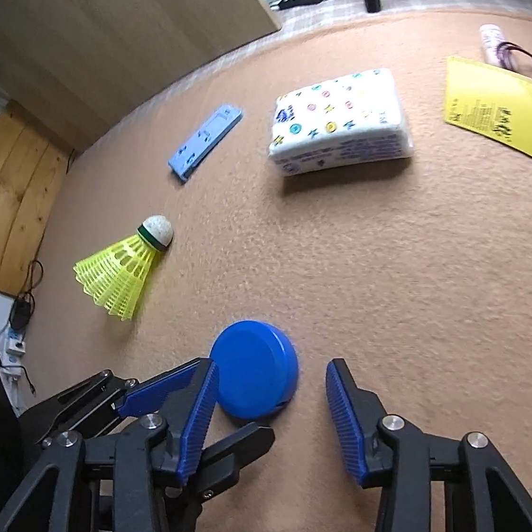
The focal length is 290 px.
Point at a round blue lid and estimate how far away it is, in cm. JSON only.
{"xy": [255, 358], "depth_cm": 13.8}
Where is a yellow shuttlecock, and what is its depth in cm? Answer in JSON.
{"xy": [112, 275], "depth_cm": 19.0}
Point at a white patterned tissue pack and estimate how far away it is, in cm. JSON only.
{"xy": [344, 120], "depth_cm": 12.3}
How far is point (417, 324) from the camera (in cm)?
11.4
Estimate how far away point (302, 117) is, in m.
0.137
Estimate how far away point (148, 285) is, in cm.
22.3
